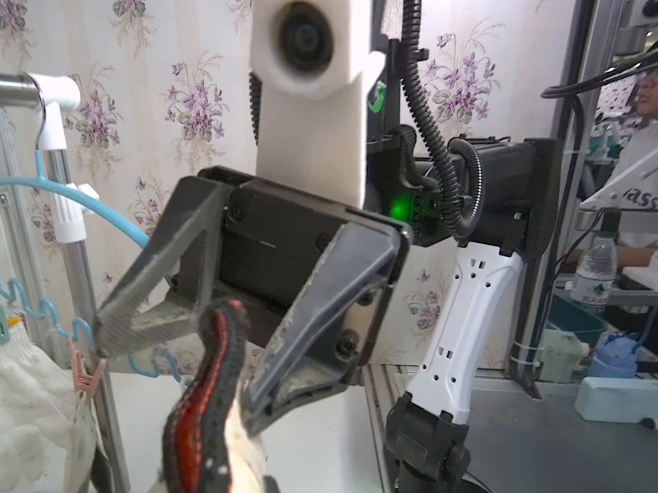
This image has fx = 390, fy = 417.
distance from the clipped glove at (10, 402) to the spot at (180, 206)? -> 45.8 cm
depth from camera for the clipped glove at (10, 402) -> 39.8 cm
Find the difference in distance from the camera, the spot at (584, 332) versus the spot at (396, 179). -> 60.5 cm
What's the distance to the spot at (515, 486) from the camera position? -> 58.1 cm
